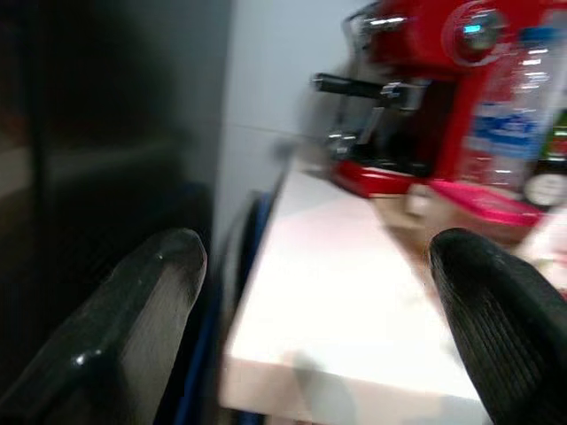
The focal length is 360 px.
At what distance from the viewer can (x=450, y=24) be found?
1.408 ft

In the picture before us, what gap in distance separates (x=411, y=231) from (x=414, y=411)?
234mm

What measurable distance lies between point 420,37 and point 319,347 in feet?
1.331

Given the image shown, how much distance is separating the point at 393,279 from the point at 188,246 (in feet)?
0.721

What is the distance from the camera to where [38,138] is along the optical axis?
198mm

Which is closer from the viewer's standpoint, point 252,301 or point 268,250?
point 252,301

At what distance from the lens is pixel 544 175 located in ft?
1.067

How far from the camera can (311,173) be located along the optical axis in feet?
1.967

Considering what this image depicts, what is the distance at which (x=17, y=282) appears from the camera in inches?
7.98

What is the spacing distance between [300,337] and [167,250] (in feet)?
0.427

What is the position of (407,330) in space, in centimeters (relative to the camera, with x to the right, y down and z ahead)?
(7.3, 7.0, 21.5)

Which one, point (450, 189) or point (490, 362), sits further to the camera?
point (450, 189)

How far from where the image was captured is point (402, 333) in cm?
21.1

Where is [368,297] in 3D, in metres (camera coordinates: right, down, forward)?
(0.056, 0.056, 0.243)

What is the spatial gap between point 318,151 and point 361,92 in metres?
0.198

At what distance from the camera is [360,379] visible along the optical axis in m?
0.175

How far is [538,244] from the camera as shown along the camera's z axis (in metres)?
0.224

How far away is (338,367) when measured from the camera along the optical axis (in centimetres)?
17.8

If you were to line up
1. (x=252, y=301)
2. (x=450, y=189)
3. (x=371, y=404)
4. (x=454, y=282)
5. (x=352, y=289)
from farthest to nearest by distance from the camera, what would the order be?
(x=450, y=189) → (x=352, y=289) → (x=252, y=301) → (x=371, y=404) → (x=454, y=282)

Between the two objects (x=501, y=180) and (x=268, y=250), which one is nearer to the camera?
(x=268, y=250)

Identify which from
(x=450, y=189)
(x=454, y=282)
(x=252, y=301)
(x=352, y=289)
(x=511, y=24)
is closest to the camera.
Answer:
(x=454, y=282)

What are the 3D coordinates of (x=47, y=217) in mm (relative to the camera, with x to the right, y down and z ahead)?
(-143, 1, 214)

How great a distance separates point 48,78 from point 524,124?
38.2cm
